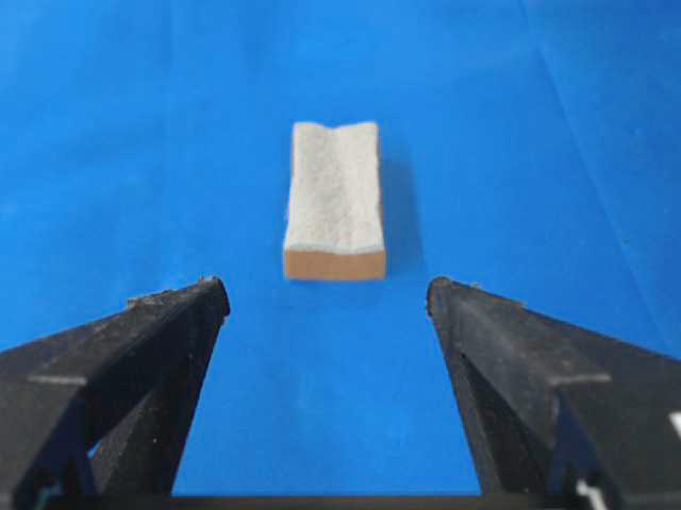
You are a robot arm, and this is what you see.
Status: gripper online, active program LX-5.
Which one is closer to the lens, point column 433, row 66 or point column 18, row 290, in this image?
point column 18, row 290
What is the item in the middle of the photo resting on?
It is resting on a blue surface.
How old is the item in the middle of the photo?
The photo can't show its age.
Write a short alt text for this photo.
A pale, sponge-like block with an orange-tan end lies on a blue surface, with two dark gripper fingers in front.
How far back from the lens is point column 219, row 214?
44.0 cm
Tell me the distance between the camera and the sponge at column 335, row 201.
40.7 cm
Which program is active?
LX-5
